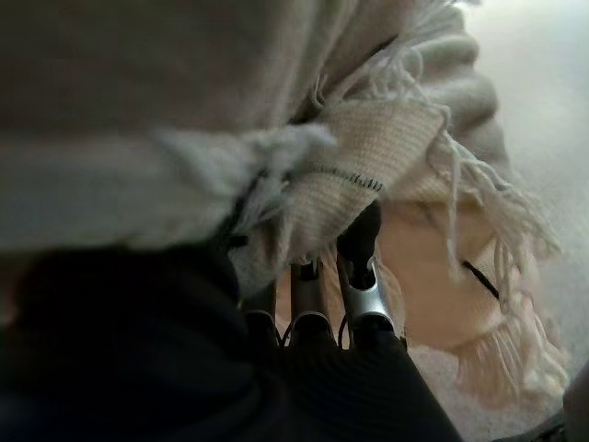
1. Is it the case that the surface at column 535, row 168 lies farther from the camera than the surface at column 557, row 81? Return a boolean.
false
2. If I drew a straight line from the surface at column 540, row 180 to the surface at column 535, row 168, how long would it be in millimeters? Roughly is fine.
24 millimetres
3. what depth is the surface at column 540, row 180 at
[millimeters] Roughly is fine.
385 millimetres
